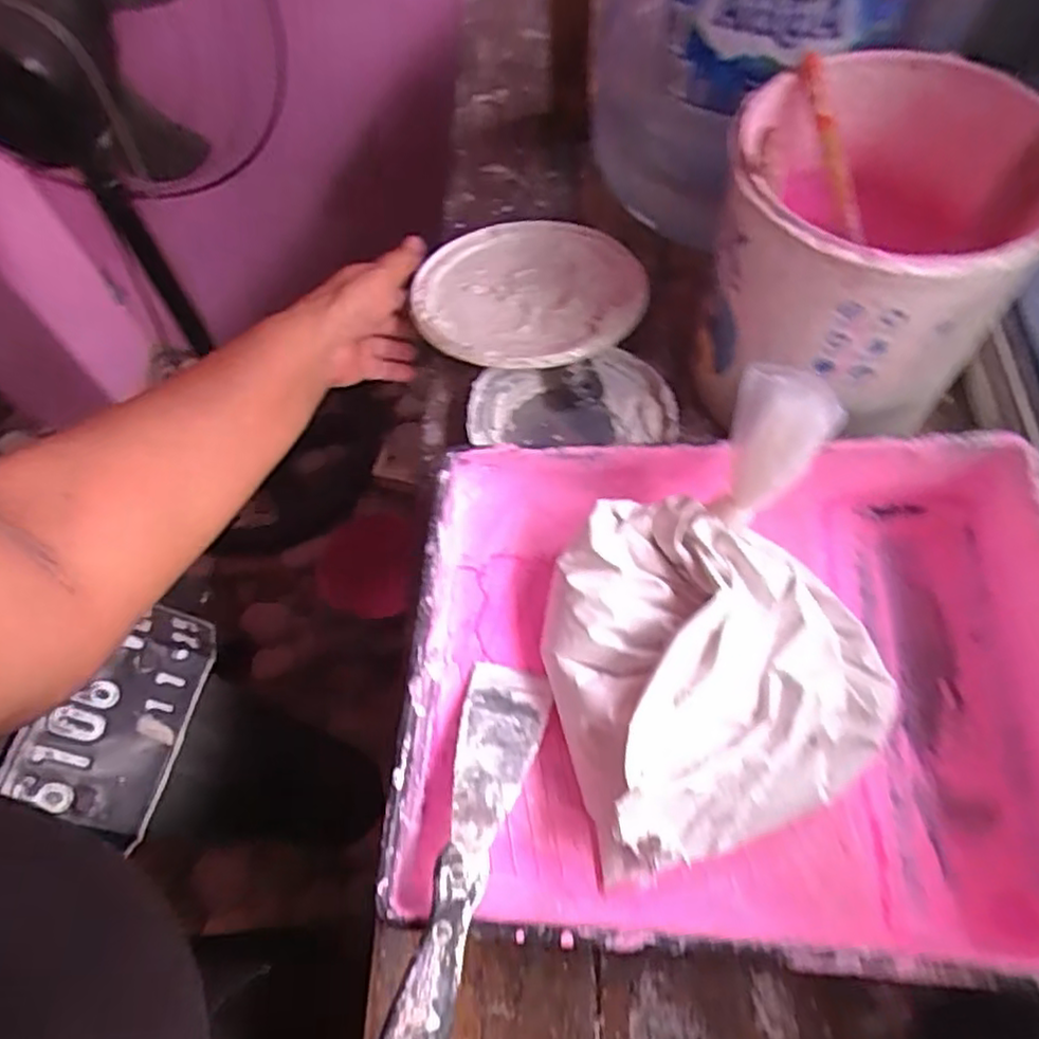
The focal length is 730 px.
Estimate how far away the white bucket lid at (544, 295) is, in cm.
56.4
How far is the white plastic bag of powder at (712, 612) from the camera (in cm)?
36.7
